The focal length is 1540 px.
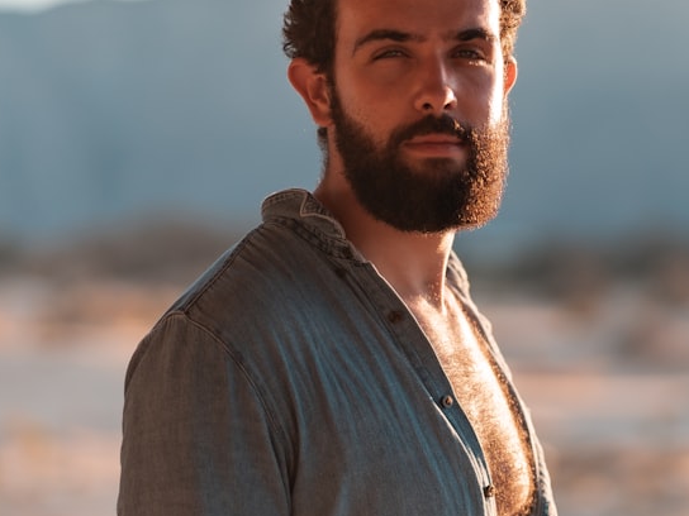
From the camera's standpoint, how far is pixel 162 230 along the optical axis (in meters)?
37.9

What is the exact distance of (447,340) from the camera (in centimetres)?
208

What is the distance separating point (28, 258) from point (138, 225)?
3.25 meters

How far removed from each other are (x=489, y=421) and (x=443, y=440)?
9.5 inches

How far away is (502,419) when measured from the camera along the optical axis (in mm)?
2075

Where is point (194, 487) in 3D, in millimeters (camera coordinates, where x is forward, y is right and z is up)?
(1631, -157, -241)

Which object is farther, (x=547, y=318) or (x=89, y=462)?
(x=547, y=318)

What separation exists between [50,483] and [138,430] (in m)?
10.4

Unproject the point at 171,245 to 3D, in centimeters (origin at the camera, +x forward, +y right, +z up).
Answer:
(3707, -411, 29)

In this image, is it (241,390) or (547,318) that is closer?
(241,390)

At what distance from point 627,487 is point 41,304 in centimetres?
1761

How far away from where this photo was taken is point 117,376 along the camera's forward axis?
17.7m

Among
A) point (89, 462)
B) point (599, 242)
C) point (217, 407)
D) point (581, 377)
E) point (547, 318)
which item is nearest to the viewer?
point (217, 407)

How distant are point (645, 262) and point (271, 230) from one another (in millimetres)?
35934

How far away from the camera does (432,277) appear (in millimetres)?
2124

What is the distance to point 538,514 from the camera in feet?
6.86

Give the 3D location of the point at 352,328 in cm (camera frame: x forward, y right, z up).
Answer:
(184, 1, -8)

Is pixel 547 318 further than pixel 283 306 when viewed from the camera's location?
Yes

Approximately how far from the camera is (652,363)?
63.8 ft

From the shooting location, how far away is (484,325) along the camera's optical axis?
2.29 m

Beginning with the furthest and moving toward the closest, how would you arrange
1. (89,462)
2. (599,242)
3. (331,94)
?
(599,242) → (89,462) → (331,94)

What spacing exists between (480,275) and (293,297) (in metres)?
33.5

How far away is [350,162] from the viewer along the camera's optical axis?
198 centimetres
